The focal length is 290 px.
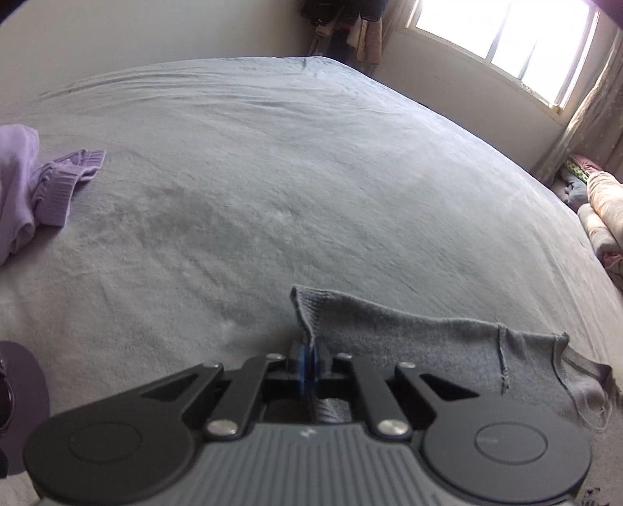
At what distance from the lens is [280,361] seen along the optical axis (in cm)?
10.3

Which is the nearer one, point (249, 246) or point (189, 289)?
point (189, 289)

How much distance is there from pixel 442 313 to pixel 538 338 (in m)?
0.127

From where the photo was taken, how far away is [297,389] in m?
0.094

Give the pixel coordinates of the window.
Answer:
[502, 39]

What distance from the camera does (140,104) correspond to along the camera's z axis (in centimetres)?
34.7

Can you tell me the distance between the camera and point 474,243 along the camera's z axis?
31.3cm

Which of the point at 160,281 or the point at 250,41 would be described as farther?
the point at 250,41

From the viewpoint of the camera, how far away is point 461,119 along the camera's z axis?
1719mm

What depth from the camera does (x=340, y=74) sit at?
0.940 metres

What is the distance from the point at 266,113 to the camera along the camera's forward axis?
16.12 inches

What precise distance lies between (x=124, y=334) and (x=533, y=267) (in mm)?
486

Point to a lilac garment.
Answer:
(35,187)

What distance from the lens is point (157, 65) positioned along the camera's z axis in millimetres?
511

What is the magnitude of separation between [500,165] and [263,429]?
40.85 inches

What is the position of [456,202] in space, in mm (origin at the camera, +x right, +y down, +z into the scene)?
(222, -108, 383)

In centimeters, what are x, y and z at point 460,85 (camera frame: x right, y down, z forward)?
(112.7, -138.6, 157.2)

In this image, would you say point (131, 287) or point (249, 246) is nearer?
point (131, 287)

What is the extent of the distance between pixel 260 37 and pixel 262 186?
1.755 meters
